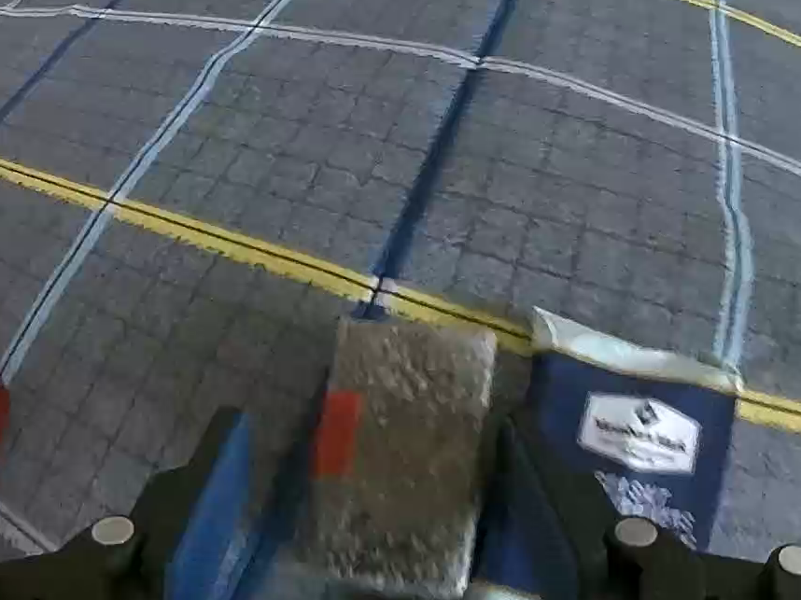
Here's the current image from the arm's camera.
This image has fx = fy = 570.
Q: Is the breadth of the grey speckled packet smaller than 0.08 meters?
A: yep
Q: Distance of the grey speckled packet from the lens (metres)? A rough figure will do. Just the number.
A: 0.11
